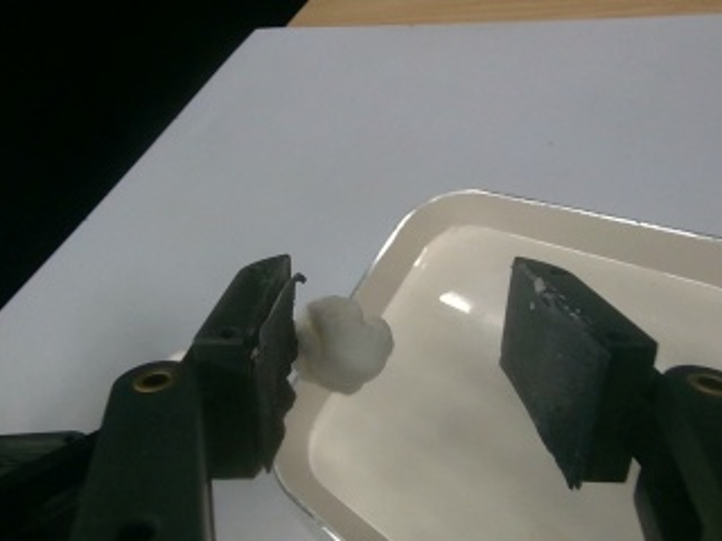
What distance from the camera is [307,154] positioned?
331mm

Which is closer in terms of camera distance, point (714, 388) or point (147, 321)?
point (714, 388)

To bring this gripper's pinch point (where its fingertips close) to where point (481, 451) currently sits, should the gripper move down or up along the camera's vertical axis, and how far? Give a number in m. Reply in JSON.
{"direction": "down", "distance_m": 0.059}

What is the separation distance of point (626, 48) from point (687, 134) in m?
0.072

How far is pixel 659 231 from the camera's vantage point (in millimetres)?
176

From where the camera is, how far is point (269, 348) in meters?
0.080

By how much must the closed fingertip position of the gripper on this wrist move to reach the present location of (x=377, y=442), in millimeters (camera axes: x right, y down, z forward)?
(0, 63, 84)

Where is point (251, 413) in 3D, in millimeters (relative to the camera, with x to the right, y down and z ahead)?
(-16, 21, 73)

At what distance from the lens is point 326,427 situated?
0.211 m

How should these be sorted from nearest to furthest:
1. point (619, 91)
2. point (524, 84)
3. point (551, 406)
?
point (551, 406) → point (619, 91) → point (524, 84)

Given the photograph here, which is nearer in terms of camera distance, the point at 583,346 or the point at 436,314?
the point at 583,346

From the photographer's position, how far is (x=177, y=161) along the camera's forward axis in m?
0.410

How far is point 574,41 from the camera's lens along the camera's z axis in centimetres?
27.7

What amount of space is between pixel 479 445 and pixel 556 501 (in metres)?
0.030

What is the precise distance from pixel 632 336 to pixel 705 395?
0.011 m

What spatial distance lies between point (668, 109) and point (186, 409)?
24.8 cm

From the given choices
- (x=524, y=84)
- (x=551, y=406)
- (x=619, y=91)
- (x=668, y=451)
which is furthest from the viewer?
(x=524, y=84)

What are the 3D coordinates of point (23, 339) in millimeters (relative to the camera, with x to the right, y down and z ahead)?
(-256, 52, 365)

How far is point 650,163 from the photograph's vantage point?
0.214m

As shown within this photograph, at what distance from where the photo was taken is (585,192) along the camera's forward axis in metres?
0.220

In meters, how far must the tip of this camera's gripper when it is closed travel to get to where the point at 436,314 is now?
0.110

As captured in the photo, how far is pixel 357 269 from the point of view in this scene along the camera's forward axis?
0.255 m

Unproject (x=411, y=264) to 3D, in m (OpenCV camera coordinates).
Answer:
(0.024, -0.003, 0.236)

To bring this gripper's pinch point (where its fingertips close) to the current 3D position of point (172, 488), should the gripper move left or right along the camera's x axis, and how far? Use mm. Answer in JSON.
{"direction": "left", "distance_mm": 26}

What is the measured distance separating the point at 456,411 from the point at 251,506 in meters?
0.097

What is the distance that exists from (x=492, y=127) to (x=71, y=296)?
324 mm

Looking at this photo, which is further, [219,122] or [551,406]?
[219,122]
